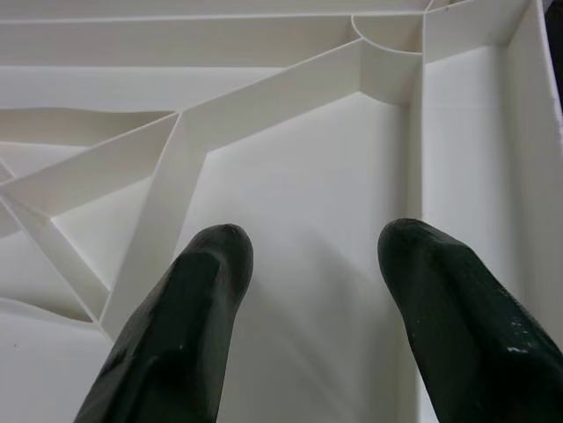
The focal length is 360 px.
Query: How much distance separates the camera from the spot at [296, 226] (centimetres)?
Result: Its depth is about 15.3 centimetres.
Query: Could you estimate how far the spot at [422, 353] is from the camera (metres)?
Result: Maybe 0.076 metres.
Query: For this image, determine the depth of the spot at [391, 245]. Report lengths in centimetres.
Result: About 9.2 centimetres.
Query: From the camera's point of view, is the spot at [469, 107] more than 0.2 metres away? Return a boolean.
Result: False
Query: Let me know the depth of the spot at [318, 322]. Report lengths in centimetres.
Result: Roughly 12.7 centimetres from the viewpoint.
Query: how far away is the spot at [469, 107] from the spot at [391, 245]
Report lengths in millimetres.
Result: 115 millimetres
